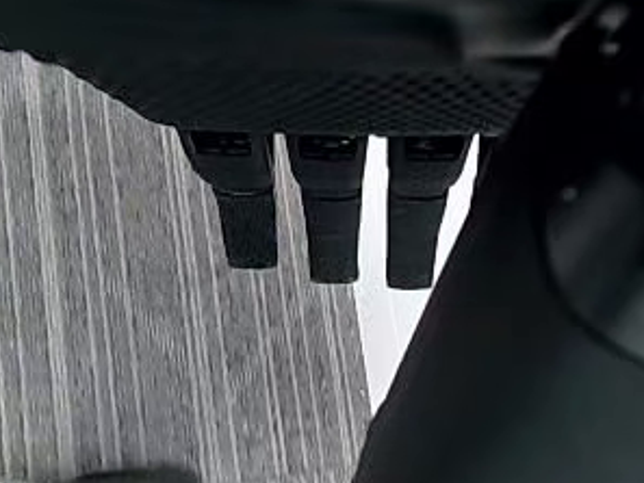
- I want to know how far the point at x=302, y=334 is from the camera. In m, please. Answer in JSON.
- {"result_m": 0.626}
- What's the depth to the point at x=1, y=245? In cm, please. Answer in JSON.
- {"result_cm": 58.2}
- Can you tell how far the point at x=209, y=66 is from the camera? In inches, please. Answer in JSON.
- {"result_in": 2.7}
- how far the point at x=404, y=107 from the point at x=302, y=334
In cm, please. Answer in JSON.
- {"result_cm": 55.6}
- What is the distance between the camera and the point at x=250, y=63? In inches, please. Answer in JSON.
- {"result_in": 2.7}
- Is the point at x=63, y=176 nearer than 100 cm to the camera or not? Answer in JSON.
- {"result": true}
